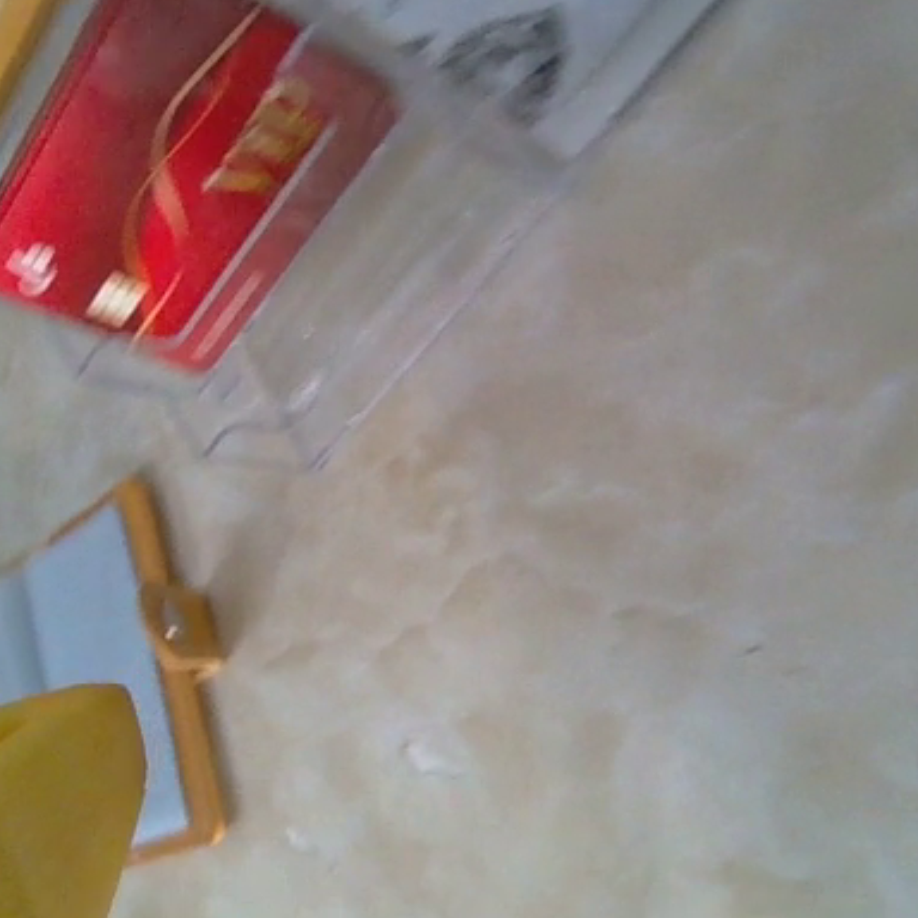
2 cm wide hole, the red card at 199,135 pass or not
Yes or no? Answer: no
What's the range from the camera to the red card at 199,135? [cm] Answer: 18.8 cm from the camera.
